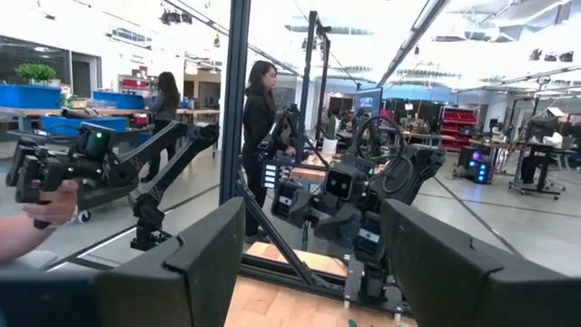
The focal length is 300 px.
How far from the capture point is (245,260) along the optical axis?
0.754 meters

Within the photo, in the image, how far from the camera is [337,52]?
4655mm

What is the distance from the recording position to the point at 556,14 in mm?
4215

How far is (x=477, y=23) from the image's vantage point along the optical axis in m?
4.486

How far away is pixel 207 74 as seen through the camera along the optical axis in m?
5.238

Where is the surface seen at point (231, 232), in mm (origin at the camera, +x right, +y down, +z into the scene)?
(-17, 21, 87)

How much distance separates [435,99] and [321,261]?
5.103m

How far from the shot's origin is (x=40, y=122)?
2730 mm

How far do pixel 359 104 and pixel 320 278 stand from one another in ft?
8.982

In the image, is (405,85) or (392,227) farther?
(405,85)

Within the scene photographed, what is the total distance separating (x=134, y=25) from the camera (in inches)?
190.14

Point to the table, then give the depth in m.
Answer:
(313, 174), 1.908 m

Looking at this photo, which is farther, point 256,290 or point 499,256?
point 256,290

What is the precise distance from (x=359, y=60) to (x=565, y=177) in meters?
4.648

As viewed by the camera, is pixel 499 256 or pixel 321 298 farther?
pixel 321 298

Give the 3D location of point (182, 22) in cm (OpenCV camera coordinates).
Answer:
(-182.6, -237.1, 499.1)

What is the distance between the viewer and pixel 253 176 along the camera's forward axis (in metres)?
2.122

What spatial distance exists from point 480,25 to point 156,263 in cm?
578.2
